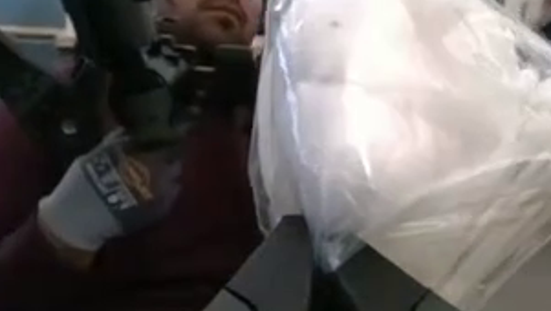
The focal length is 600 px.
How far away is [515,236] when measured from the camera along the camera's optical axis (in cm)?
12.4

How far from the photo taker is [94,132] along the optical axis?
497 mm

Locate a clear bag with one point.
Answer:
[436, 99]

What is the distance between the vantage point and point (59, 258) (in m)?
0.59

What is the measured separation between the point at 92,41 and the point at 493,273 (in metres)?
0.41

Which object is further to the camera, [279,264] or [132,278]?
[132,278]

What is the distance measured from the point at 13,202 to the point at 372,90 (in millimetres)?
690

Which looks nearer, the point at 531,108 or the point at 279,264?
the point at 279,264

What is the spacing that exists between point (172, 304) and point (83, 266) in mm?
128

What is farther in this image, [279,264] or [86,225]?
[86,225]

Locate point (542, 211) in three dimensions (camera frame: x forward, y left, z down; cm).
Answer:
(12.5, -5.5, 1.1)

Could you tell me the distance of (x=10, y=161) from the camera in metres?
0.71

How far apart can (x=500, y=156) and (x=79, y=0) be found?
41.5 centimetres

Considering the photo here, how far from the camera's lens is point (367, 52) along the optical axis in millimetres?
105

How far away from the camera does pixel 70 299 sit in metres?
0.62

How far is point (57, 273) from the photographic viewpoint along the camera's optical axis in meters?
0.60

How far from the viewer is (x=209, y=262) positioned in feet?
2.31

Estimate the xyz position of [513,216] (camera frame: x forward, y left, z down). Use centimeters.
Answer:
(12.4, -4.8, 1.2)
